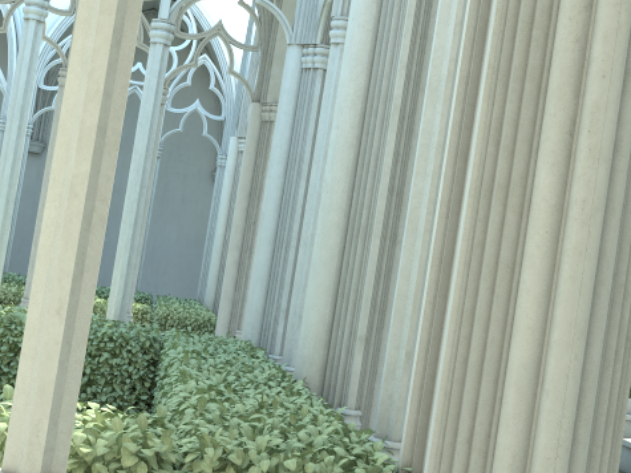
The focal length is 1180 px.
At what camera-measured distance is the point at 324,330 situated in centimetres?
782

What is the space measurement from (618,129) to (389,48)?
3935 millimetres

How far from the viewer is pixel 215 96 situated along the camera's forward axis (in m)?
29.7

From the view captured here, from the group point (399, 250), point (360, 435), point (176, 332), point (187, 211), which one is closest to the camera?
point (360, 435)

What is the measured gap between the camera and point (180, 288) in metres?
29.5

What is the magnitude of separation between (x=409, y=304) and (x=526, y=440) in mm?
2376

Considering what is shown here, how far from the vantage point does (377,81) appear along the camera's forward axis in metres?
7.82

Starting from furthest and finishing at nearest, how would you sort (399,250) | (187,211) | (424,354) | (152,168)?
(187,211) → (152,168) → (399,250) → (424,354)

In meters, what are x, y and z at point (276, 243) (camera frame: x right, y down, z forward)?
(-0.40, 0.08, 12.39)

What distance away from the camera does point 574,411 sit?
3875 millimetres

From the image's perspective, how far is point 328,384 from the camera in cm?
778

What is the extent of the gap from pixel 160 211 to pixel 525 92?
2584 centimetres

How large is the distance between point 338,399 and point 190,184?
22.3m

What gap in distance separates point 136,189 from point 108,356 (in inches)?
77.7

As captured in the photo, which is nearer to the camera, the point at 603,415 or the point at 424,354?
the point at 603,415

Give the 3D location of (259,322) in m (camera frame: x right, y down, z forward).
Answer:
(-0.58, 0.90, 12.38)

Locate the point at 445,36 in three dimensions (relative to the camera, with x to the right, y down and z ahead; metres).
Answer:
(0.71, -1.08, 6.36)

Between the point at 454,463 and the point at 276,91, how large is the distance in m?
13.3

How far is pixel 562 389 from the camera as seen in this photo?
3.86 metres

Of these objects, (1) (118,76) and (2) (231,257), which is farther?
(2) (231,257)

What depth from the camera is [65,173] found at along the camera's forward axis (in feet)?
12.8

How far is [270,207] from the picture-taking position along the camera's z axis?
12.4 m

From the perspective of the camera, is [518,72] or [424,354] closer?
[518,72]
